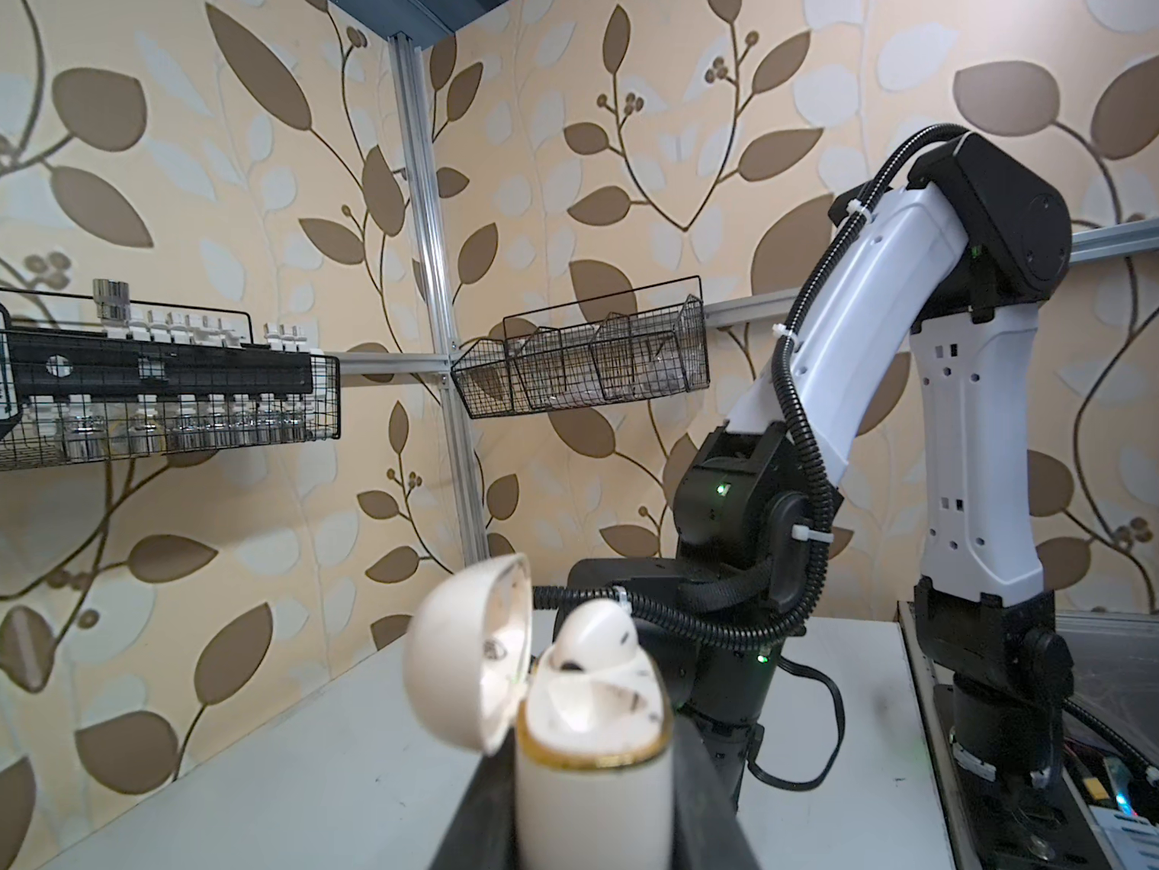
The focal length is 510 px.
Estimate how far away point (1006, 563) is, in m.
0.350
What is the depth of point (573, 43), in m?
0.803
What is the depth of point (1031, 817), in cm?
35.3
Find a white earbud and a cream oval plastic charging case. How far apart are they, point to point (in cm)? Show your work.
White earbud: pixel (599, 627), depth ≈ 7.7 cm
Cream oval plastic charging case: pixel (467, 640), depth ≈ 7.0 cm
Difference in the image plane ≈ 1.8 cm
Depth difference = 7.7 - 7.0 = 0.7 cm
Total distance = sqrt(difference in the image plane^2 + depth difference^2) = sqrt(1.8^2 + 0.7^2) = 1.9 cm
